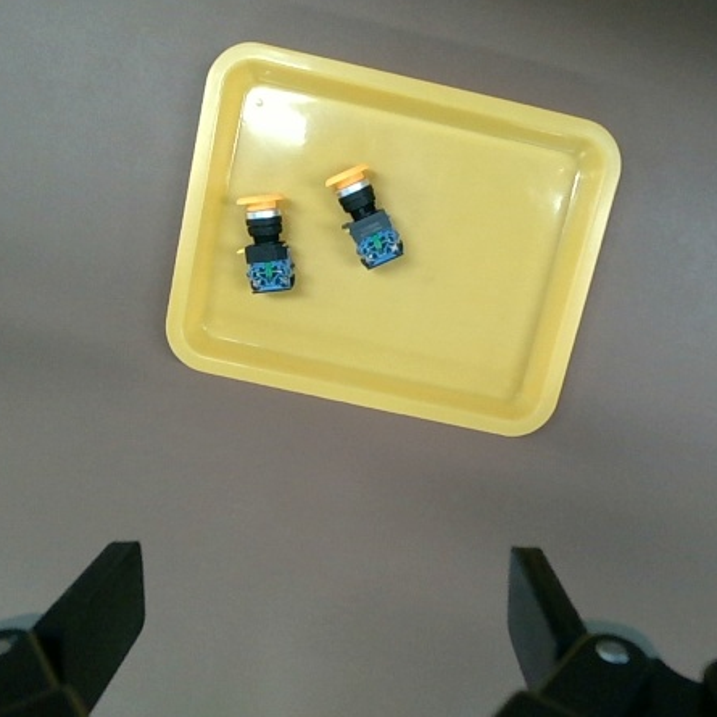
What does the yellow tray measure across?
33.5 centimeters
